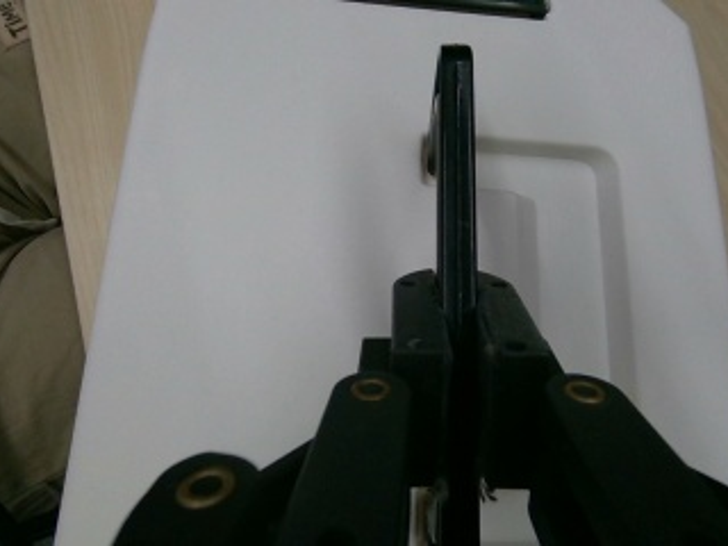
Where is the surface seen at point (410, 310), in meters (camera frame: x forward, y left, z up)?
(0.090, -0.009, -0.007)

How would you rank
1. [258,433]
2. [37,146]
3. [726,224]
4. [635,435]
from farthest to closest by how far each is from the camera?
[37,146], [726,224], [258,433], [635,435]

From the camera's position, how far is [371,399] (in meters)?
0.069

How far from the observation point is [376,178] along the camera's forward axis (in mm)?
140

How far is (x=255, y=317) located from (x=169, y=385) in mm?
25

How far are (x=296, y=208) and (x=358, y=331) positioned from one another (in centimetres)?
3.9

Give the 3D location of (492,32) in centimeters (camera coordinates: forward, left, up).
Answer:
(15.4, -4.1, 7.6)

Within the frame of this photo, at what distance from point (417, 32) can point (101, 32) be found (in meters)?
0.282

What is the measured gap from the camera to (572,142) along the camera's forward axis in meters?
0.140

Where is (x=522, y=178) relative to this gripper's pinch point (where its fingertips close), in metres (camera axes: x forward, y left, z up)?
(0.031, -0.030, 0.034)

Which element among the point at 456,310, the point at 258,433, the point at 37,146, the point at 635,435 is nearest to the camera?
the point at 635,435

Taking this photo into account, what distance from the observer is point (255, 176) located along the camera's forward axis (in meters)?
0.141

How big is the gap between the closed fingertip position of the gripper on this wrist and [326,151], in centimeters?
5.9

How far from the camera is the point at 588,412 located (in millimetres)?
64

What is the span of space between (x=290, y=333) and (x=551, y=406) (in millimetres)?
71

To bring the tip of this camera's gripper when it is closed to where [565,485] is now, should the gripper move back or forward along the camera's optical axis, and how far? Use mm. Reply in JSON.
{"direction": "back", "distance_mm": 50}

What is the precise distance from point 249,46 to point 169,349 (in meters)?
0.097

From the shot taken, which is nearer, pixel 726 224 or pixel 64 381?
pixel 726 224

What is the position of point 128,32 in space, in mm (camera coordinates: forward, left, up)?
(343, 158, 162)

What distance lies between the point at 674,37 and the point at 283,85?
5.02 inches

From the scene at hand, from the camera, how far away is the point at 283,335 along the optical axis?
0.123 meters

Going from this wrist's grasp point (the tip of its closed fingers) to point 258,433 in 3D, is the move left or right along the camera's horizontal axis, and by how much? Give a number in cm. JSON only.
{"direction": "left", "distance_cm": 4.1}

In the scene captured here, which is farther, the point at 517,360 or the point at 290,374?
the point at 290,374

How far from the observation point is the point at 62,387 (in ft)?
1.204

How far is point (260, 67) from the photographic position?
0.507 feet

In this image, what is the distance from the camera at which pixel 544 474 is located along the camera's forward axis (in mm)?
69
